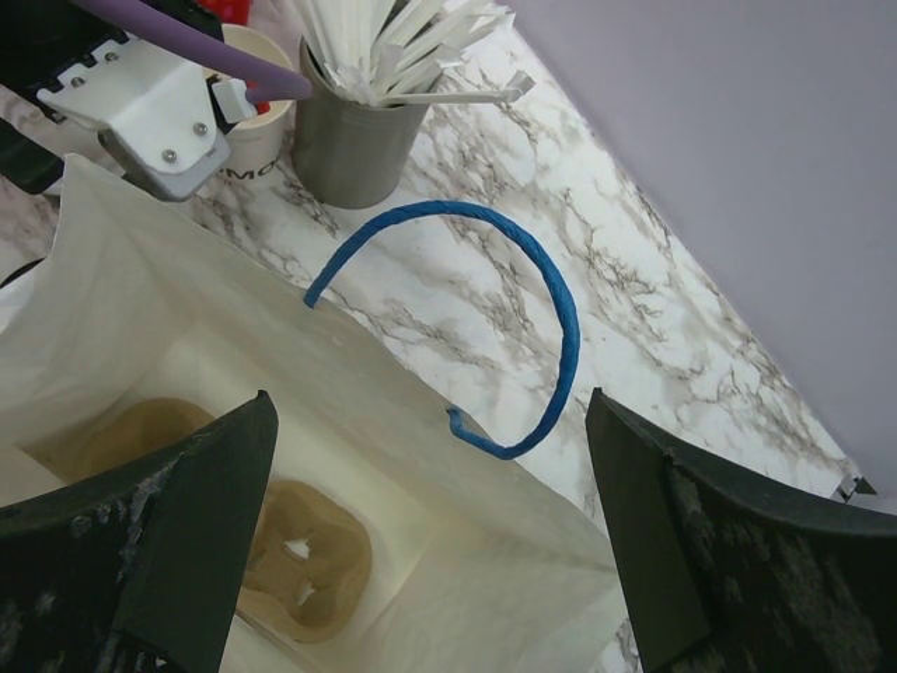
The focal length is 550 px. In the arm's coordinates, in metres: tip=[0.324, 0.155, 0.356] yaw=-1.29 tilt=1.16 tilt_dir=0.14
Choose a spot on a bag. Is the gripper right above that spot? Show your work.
Bag: pixel (494, 578)
Where the gripper would land: (321, 466)
Gap right in the picture ~ 0.087 m
Gap up in the picture ~ -0.071 m
Picture right, in the arm's axes = (cos(yaw), sin(yaw)) = (cos(-1.29), sin(-1.29)) = (0.277, -0.961)
Picture up, in the arm's axes = (-sin(yaw), cos(yaw)) = (0.961, 0.277)
Move = gap right * picture right + gap up * picture up = 0.087 * (0.277, -0.961) + (-0.071) * (0.961, 0.277) = (-0.044, -0.103) m
Target = tip + move = (0.324, 0.155) + (-0.044, -0.103) = (0.280, 0.052) m
Distance to move = sqrt((-0.044)**2 + (-0.103)**2) = 0.112 m
Lined up (within 0.02 m)? 0.112 >= 0.02, so no
